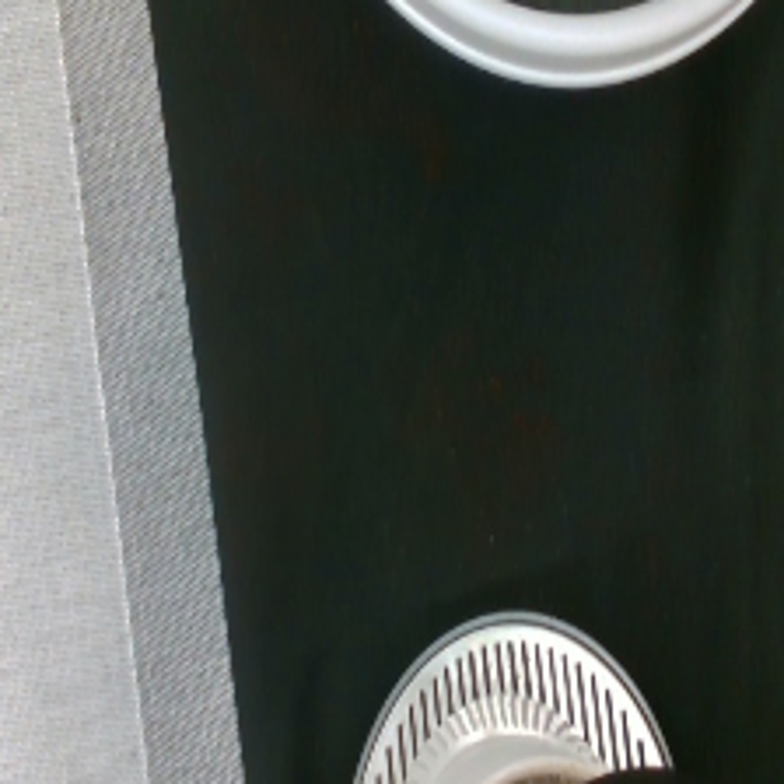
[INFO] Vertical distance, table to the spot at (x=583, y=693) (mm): 26
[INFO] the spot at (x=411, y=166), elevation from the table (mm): 0
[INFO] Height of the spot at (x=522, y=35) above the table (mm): 17
